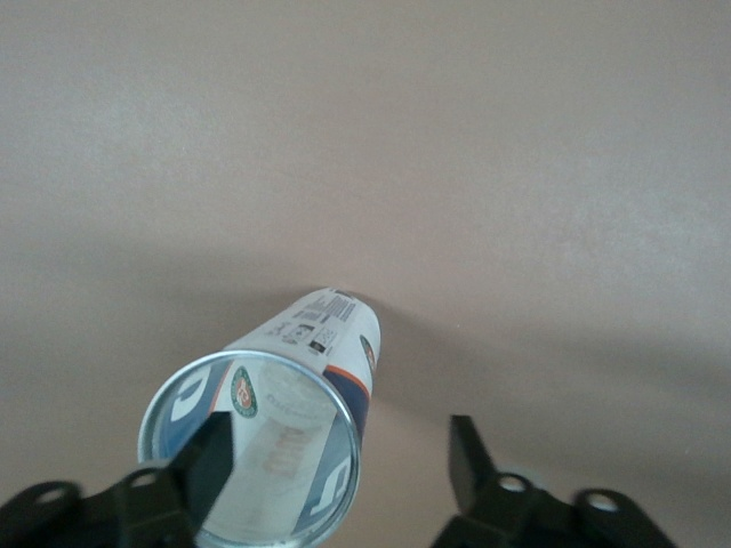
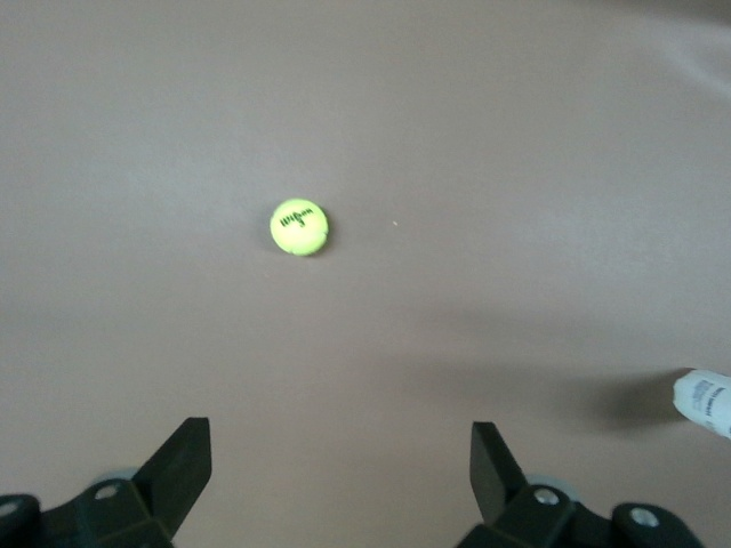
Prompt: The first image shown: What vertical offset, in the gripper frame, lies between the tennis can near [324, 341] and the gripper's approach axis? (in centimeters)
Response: 3.0 cm up.

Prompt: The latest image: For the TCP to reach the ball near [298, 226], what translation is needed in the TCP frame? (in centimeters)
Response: 7.3 cm left, 9.2 cm up and 36.4 cm forward.

